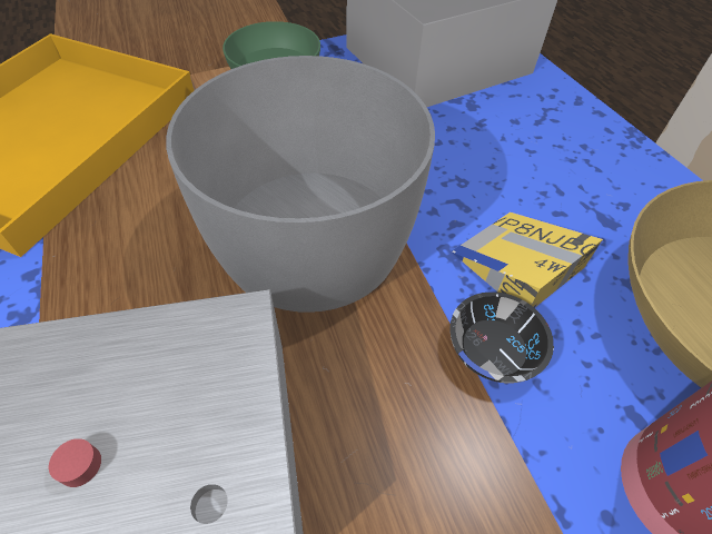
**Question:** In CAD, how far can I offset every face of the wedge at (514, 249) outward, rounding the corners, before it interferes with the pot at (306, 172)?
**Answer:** 3.0 cm

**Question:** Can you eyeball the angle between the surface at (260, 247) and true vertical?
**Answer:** 2°

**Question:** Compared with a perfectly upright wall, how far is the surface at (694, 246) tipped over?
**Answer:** 90°

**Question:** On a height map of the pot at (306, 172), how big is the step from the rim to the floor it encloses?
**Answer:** 7.6 cm

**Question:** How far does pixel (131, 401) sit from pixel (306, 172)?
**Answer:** 19.0 cm

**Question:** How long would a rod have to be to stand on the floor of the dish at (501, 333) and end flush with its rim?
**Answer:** 1.3 cm

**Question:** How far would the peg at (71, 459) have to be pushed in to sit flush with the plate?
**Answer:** 0.7 cm

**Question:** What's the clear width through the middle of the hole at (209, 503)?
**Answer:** 1.2 cm

